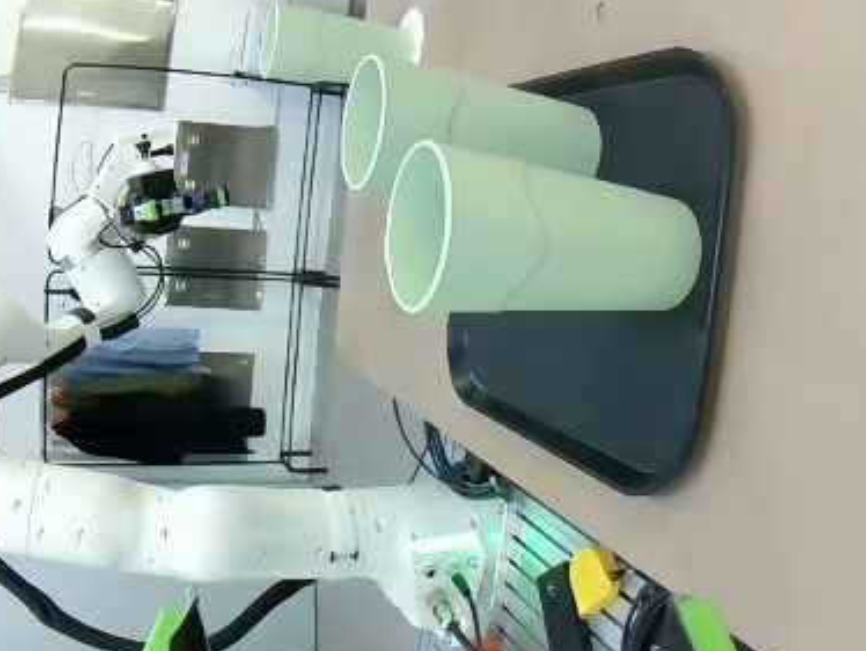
<question>Report the longest visible dimension of the cup located at <489, 232>. No need to be exact.</question>
<answer>~173 millimeters</answer>
<question>Hey, which is nearer the camera, the black tray located at <603, 388> or the cup located at <489, 232>?</question>
<answer>the cup</answer>
<question>For my lab report, what is the width of the cup located at <489, 232>? No need to be exact.</question>
<answer>~72 millimeters</answer>
<question>Not the pixel distance, the real one: how far is the cup located at <489, 232> from the black tray located at <603, 388>? No need to be exact.</question>
<answer>~187 millimeters</answer>
